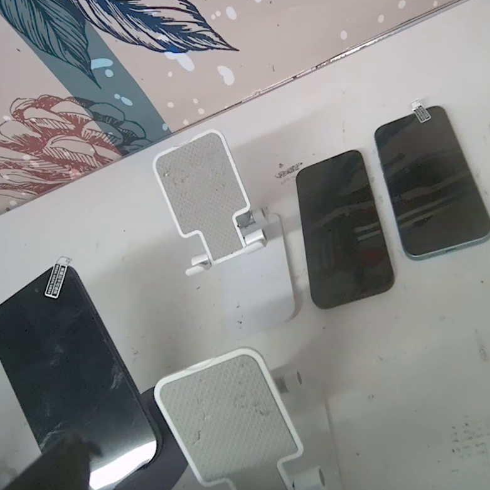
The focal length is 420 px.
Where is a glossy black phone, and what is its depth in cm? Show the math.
Pixel: (64, 366)
Endpoints: (24, 287), (119, 482)
Apparent span = sqrt((119 - 24)^2 + (482 - 287)^2) = 217 px
True span ≈ 14.3 cm
Distance = focal length * true span / apparent span = 420 * 14.3 / 217 = 27.7 cm
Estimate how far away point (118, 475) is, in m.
0.28
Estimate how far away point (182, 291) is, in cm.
42.1
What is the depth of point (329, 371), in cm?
32.3
